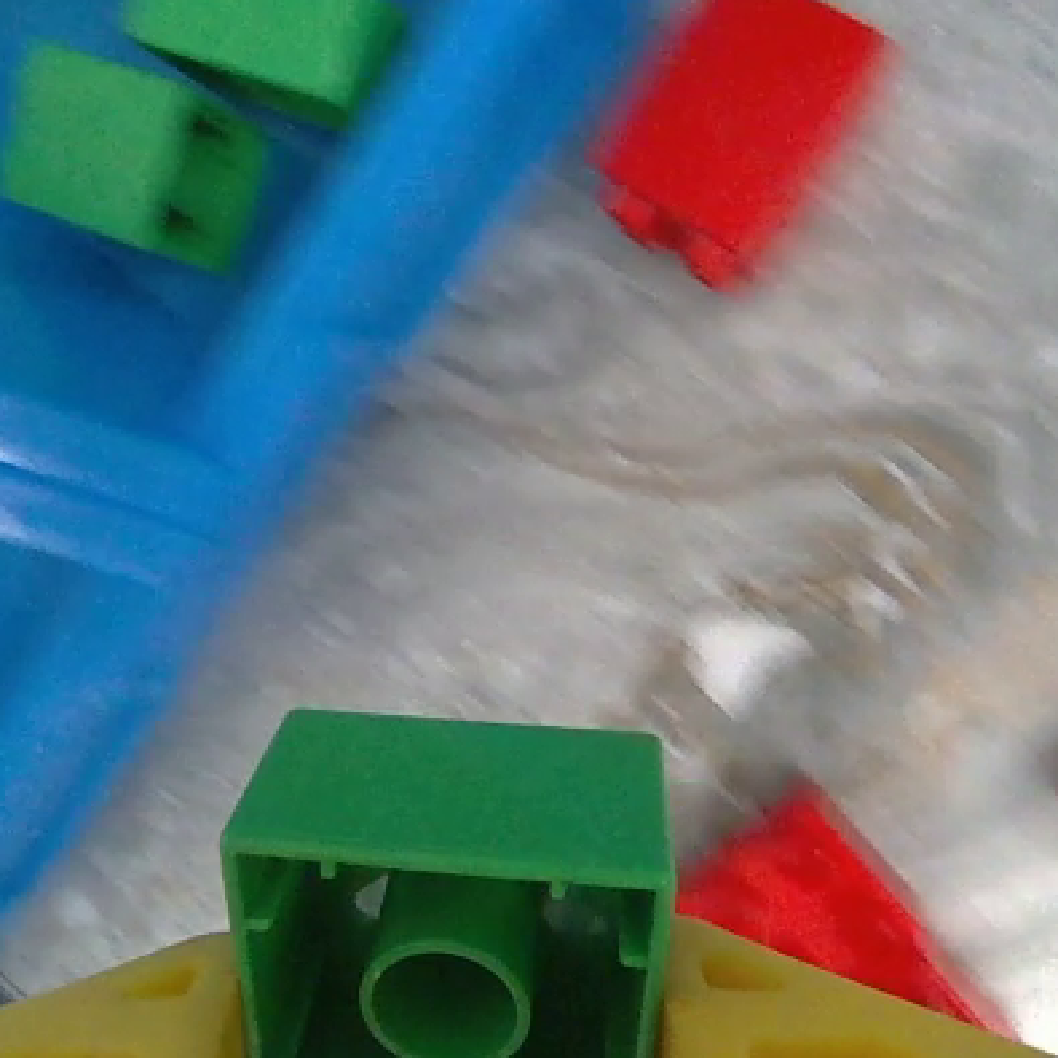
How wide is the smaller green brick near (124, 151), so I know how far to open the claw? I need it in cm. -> 3.1 centimetres
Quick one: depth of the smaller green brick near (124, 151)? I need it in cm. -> 20.4 centimetres
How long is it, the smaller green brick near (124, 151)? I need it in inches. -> 2.0 inches
